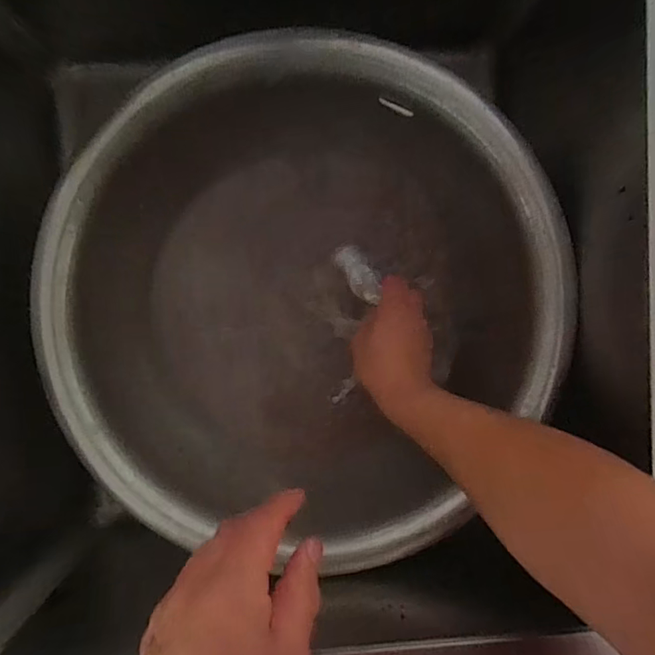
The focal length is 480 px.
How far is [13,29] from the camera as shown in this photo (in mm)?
461

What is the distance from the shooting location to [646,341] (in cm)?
33.5

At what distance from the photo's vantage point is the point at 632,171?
34.0cm

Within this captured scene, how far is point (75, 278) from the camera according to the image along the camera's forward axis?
1.376ft

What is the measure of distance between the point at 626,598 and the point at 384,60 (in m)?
0.42

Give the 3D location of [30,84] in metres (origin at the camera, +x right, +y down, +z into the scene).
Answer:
(-0.303, -0.248, 0.492)

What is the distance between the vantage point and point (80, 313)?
0.43m

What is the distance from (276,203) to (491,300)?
23.9cm

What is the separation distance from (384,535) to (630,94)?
39.9 centimetres

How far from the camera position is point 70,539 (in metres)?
0.47

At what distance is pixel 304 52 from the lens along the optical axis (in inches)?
16.36

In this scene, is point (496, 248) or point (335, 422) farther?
point (335, 422)

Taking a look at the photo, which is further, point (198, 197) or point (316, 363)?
point (316, 363)

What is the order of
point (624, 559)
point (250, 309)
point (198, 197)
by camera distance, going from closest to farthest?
point (624, 559), point (198, 197), point (250, 309)

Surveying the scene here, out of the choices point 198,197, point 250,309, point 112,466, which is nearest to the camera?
point 112,466

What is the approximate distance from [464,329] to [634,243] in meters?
0.19

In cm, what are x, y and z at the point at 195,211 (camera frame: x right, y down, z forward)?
(-13.0, -11.4, 47.6)

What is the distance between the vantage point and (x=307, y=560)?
0.29m

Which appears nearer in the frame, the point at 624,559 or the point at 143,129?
the point at 624,559

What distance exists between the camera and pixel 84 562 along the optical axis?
1.577 feet

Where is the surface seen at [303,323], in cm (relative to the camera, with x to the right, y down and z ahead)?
(-2.7, -0.5, 54.3)

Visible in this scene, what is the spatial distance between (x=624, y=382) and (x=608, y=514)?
0.13m
